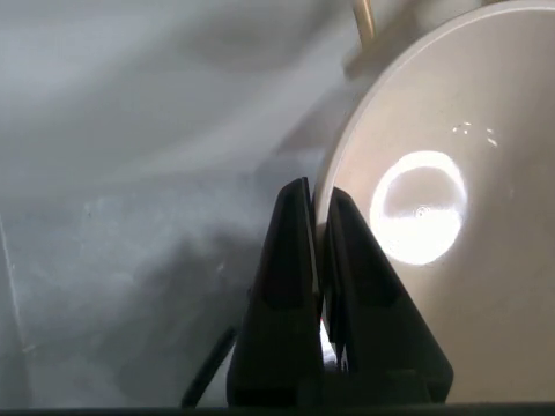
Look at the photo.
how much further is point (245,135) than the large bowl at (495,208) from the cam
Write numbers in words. Two hundred sixty-nine millimetres.
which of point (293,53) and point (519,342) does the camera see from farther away Point (293,53).
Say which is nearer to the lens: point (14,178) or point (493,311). Point (493,311).
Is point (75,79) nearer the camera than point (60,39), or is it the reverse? Point (60,39).
